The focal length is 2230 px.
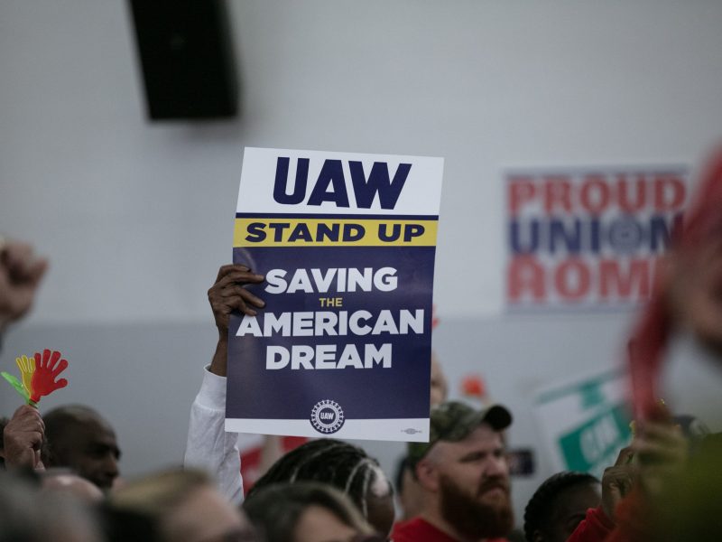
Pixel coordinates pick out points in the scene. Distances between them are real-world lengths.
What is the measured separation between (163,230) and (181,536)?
8612mm

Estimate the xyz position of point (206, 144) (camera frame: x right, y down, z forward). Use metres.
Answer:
(-0.76, -0.62, 10.91)

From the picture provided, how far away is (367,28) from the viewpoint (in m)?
10.9

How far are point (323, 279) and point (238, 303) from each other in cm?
17

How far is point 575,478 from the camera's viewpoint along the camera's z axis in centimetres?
530

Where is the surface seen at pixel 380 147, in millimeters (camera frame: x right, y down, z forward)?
(93, -593, 10727)

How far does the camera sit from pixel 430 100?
10789mm

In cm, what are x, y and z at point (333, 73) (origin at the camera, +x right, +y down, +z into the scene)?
(-13, -97, 1092)

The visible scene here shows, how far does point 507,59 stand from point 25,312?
8.66m

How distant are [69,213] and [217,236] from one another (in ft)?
2.49

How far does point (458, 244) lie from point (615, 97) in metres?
1.05

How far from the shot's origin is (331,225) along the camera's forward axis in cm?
417

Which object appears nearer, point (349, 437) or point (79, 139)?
point (349, 437)

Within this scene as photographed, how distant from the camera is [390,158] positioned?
165 inches

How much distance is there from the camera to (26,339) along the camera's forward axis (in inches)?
420

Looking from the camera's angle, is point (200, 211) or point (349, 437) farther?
point (200, 211)

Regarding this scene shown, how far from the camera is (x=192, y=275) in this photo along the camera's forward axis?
10789mm

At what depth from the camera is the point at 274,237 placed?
412 centimetres

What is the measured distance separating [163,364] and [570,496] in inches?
218

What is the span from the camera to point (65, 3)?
1109 cm

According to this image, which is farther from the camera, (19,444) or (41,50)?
(41,50)
